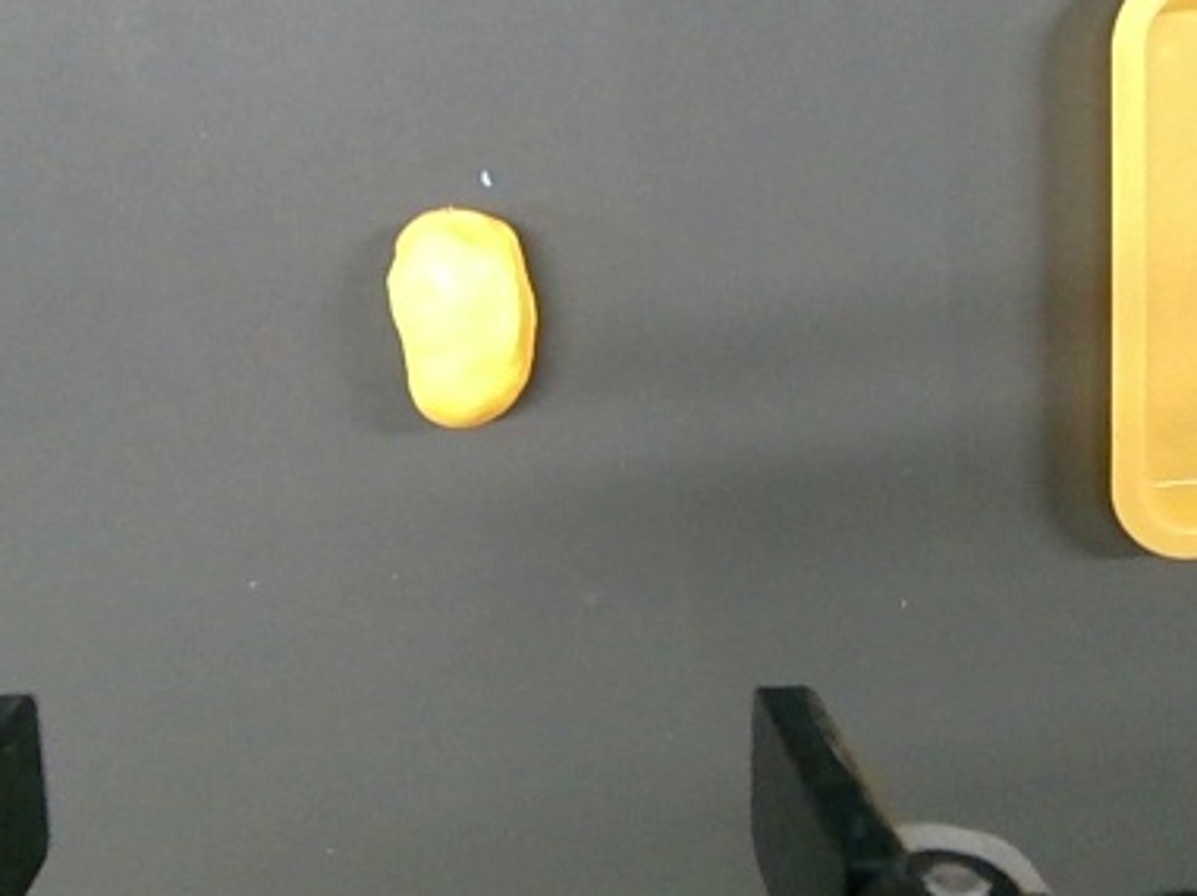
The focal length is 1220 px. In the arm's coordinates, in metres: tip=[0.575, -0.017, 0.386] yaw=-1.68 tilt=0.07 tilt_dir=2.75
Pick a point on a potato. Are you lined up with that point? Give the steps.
Potato: at (460, 319)
Where the gripper would land: (469, 331)
Offset right in the picture ≈ -0.004 m
Offset up in the picture ≈ 0.006 m
Picture right, in the arm's axes = (cos(yaw), sin(yaw)) = (cos(-1.68), sin(-1.68)) = (-0.109, -0.994)
Picture up, in the arm's axes = (-sin(yaw), cos(yaw)) = (0.994, -0.109)
Move = offset right · picture right + offset up · picture up = -0.004 · (-0.109, -0.994) + 0.006 · (0.994, -0.109) = (0.006, 0.003) m
Goal = tip + move = (0.575, -0.017) + (0.006, 0.003) = (0.581, -0.014) m
Distance to move = √(0.006² + 0.003²) = 0.007 m
Lined up (within 0.02 m)? 0.007 < 0.02, so yes
